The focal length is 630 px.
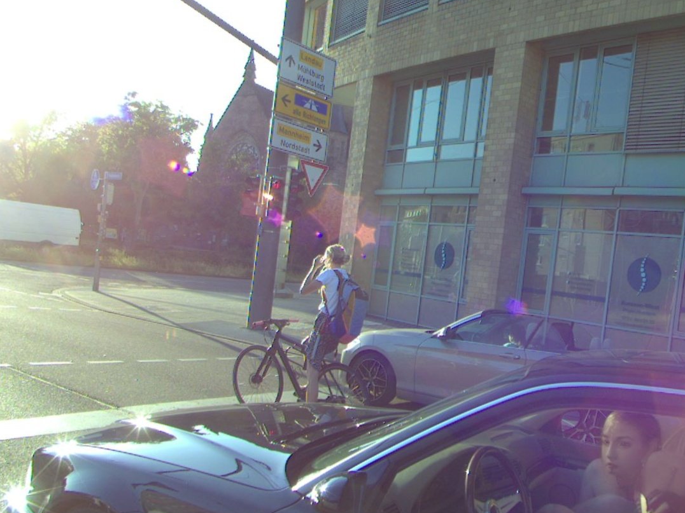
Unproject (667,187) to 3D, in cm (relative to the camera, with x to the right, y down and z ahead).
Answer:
(655, -134, 1208)

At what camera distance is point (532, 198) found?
47.2 feet

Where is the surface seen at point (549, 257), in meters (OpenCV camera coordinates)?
(4.74, 0.01, 13.94)

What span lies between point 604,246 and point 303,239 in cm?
5274

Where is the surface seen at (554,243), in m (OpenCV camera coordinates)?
(4.83, -0.29, 13.87)

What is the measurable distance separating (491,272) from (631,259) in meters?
3.10

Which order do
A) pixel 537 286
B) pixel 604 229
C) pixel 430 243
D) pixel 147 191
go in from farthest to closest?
pixel 147 191, pixel 430 243, pixel 604 229, pixel 537 286

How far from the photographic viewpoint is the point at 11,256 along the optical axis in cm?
2825

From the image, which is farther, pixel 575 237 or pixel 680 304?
pixel 575 237

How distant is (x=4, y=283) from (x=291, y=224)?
30.0 ft

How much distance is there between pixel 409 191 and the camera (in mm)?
17367

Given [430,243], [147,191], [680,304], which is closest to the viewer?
[680,304]

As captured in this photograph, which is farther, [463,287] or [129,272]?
[129,272]

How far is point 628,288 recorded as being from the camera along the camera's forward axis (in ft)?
41.0

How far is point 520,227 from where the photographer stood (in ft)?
47.2

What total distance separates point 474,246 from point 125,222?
190 feet

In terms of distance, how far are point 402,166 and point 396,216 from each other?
5.18ft

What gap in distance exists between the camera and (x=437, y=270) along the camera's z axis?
54.4 feet

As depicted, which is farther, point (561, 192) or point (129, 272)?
point (129, 272)

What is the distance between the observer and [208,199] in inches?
2215

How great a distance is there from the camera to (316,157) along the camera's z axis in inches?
558

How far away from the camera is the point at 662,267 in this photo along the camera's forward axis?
1203cm

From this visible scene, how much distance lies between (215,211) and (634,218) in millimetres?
45926
